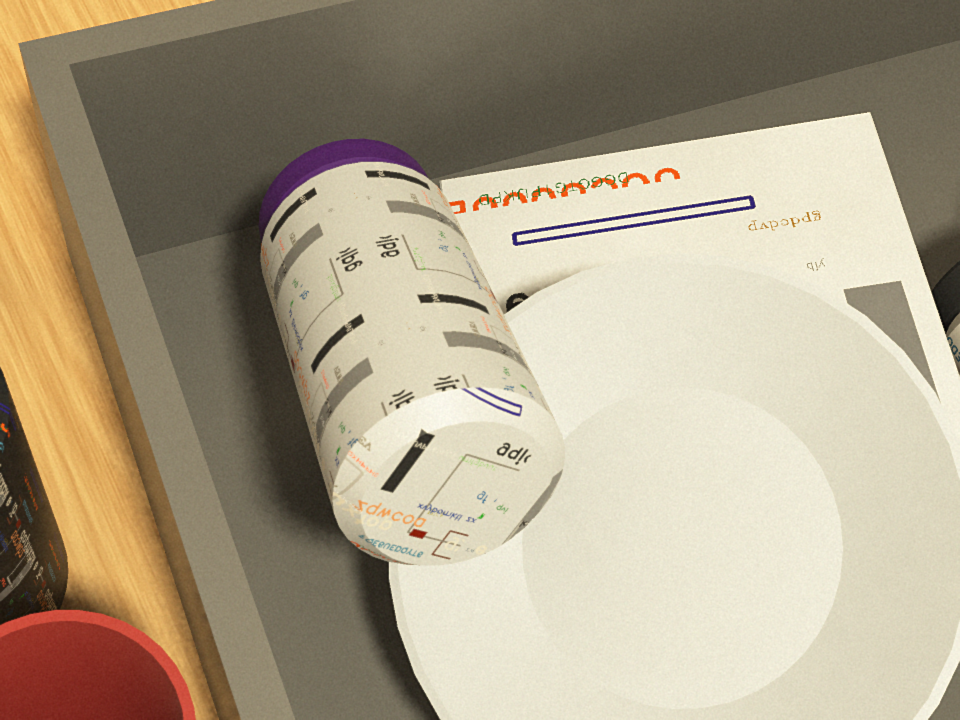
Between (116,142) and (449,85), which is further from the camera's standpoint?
(449,85)

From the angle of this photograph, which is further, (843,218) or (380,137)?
(380,137)

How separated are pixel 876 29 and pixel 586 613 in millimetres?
317

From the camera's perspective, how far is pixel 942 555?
1.347 ft

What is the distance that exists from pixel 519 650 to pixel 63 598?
0.521 ft

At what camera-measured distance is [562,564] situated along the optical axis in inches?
17.86

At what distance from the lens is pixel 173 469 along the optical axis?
39.8cm

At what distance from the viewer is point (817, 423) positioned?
440 mm

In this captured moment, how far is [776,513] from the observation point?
1.444 feet

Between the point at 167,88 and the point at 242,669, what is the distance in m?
0.207

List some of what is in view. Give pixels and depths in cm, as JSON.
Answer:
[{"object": "jar", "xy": [403, 359], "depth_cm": 37.5}]

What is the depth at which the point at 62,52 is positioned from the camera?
1.510 ft

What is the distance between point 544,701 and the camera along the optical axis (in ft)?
1.443

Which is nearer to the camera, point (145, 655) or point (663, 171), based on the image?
point (145, 655)

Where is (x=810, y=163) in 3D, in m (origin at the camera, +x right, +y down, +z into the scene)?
(0.120, -0.072, 0.535)

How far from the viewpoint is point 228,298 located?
1.835 ft

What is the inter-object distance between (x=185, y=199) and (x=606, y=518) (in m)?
0.204

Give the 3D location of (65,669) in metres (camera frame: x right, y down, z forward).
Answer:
(-0.115, 0.086, 0.406)
